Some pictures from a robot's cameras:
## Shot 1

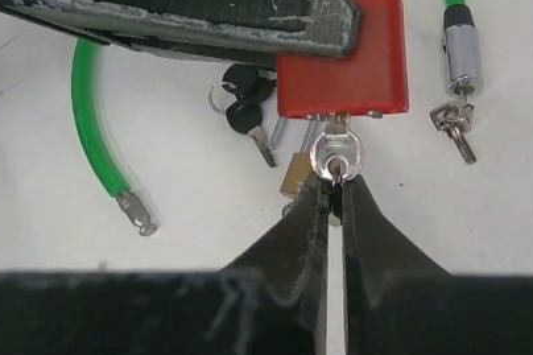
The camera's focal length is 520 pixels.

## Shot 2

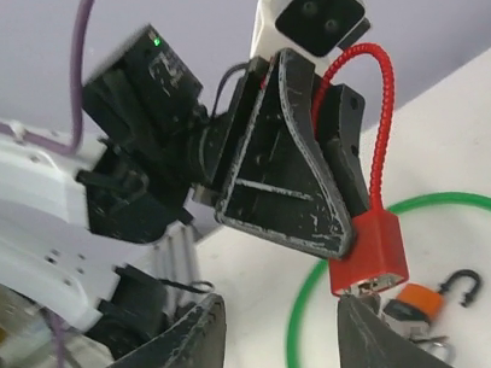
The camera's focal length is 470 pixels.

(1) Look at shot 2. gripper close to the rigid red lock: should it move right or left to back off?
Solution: left
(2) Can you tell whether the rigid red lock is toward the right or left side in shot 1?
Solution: right
